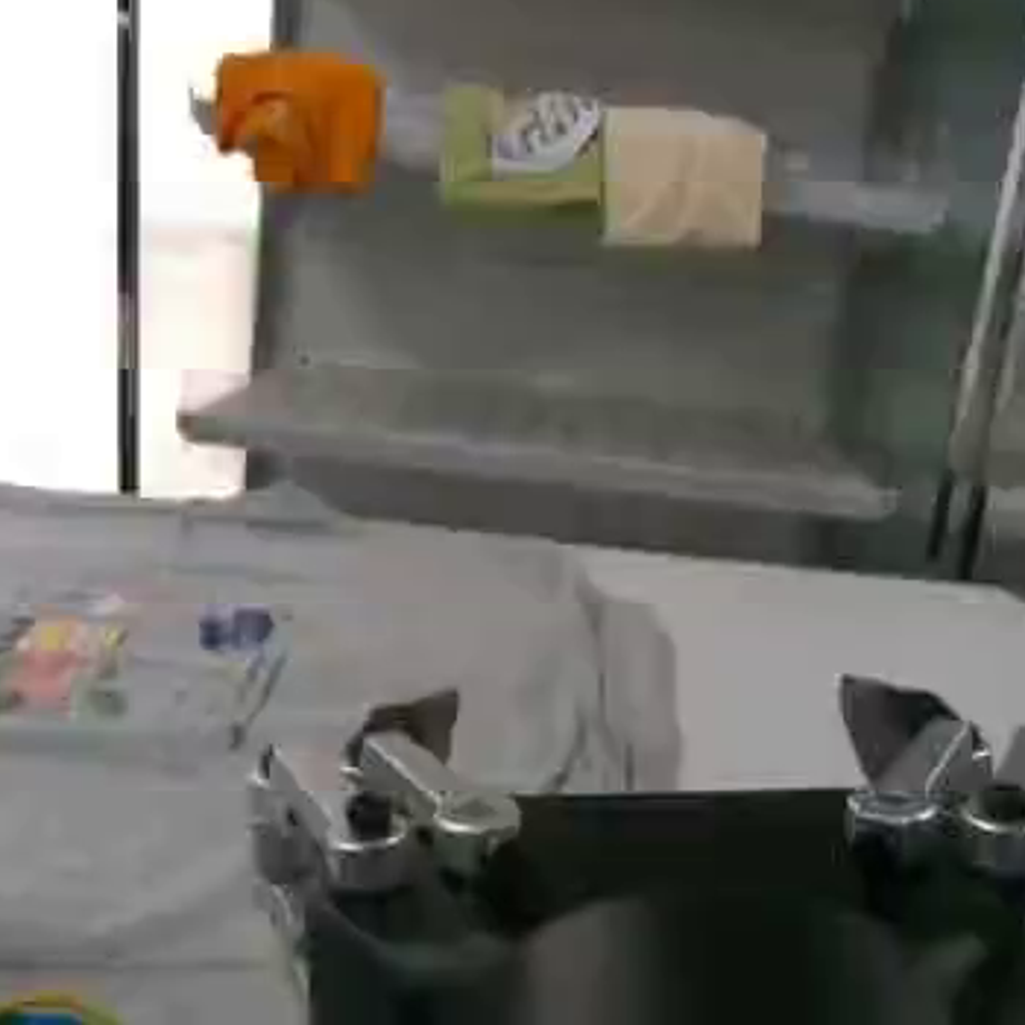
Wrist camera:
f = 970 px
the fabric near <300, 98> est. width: 18 centimeters.
